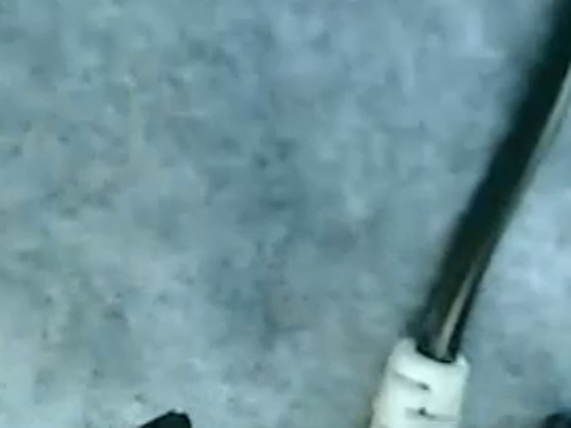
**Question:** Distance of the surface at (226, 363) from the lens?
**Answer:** 13.8 cm or so.

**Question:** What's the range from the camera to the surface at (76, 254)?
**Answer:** Approximately 13.6 cm.

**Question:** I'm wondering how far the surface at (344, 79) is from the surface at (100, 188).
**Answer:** roughly 3.8 cm

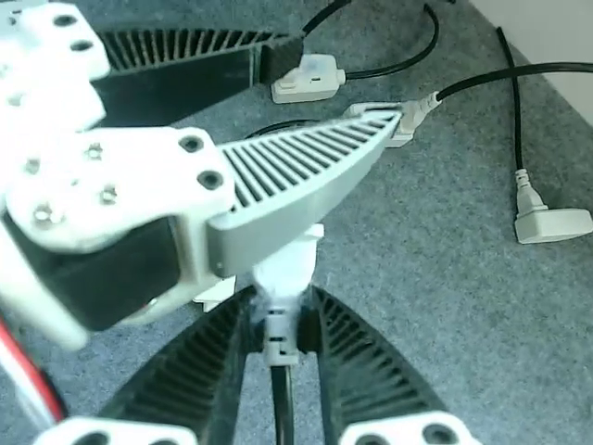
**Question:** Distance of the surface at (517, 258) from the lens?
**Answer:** 33.8 cm or so.

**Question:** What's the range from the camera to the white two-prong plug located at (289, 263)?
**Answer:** Approximately 12.7 cm.

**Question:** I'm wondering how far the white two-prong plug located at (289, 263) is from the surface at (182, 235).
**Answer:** roughly 4.7 cm

